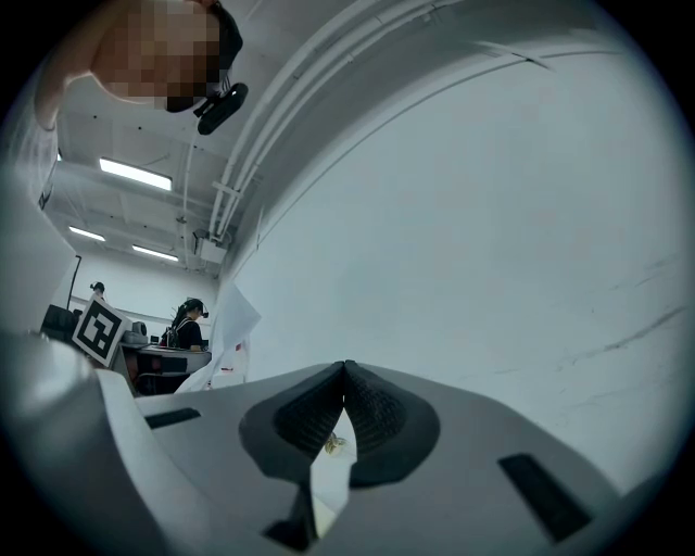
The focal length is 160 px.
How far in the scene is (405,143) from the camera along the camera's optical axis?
52.7 cm

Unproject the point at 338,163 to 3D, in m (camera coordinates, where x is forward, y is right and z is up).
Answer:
(0.846, -0.054, 0.673)

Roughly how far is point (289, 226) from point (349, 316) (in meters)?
0.847

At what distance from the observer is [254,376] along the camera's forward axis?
3.342ft

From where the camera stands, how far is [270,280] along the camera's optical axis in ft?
3.622

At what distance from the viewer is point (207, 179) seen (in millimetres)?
1880

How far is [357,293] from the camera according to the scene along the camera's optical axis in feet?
1.773

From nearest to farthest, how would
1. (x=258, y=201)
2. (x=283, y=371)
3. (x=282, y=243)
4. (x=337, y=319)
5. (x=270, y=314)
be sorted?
(x=337, y=319)
(x=283, y=371)
(x=270, y=314)
(x=282, y=243)
(x=258, y=201)

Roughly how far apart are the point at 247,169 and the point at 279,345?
1.632 m

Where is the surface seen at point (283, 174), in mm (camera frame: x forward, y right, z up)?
(1608, -721, 1177)

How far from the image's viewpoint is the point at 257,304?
1.206 meters

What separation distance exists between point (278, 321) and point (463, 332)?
2.919ft

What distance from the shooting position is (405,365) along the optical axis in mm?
375

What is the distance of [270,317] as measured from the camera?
97.6 centimetres

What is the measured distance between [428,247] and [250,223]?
2.523m

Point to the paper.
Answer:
[235,316]

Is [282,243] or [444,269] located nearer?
[444,269]

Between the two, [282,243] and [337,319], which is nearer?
[337,319]
